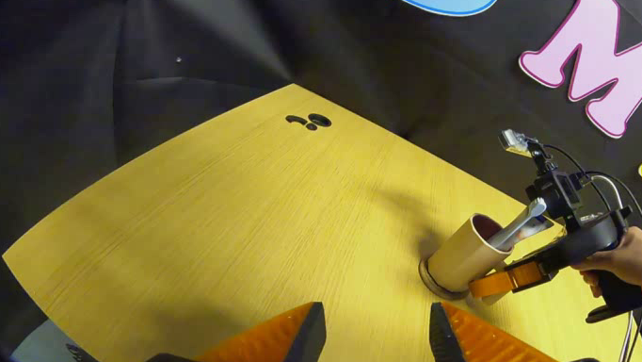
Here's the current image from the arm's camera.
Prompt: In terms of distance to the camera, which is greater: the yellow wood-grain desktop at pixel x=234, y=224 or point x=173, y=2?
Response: point x=173, y=2

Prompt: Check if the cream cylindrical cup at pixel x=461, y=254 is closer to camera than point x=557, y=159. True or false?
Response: true

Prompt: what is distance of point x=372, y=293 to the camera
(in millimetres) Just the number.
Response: 322

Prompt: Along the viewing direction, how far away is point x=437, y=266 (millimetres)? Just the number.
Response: 362

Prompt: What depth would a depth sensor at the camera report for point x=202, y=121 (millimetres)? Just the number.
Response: 719

